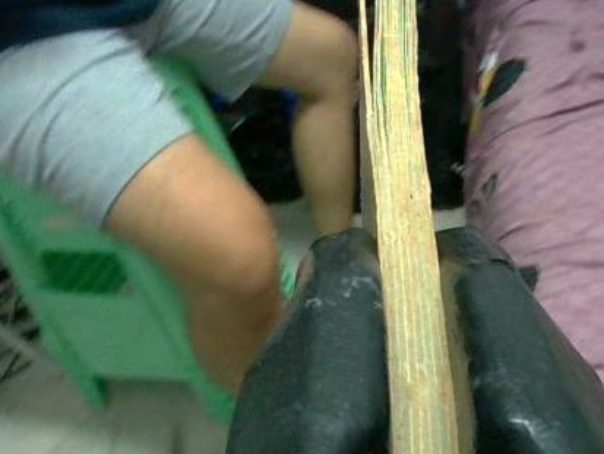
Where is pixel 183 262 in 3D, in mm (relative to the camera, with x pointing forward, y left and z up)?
(597, 114, -35)

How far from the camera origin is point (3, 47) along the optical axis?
62.1cm

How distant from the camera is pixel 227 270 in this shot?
23.15 inches

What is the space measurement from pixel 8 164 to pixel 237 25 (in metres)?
0.38

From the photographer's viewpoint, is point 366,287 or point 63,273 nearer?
point 366,287

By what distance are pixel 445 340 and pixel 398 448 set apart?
14 millimetres

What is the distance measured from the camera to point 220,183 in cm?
60.8

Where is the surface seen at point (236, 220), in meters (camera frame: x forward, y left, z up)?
(0.592, 0.063, 0.006)

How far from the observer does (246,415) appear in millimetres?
62

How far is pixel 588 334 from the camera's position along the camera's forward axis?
47.2 centimetres

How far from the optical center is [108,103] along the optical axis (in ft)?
2.02

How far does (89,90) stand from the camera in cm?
61.8

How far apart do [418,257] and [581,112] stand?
0.77m

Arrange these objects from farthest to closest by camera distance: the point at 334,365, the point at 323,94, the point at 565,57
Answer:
the point at 323,94 > the point at 565,57 > the point at 334,365

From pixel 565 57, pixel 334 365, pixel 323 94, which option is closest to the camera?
pixel 334 365

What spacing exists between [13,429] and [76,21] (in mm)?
753

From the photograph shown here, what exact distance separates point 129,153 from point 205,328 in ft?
0.68

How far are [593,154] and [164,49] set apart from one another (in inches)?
22.69

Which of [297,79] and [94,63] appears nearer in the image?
[94,63]

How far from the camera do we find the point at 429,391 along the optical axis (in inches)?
2.68

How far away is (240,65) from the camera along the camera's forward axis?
0.89 m

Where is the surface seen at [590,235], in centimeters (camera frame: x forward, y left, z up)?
(57.0, -28.9, -0.8)

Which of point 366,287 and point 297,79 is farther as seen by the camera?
point 297,79
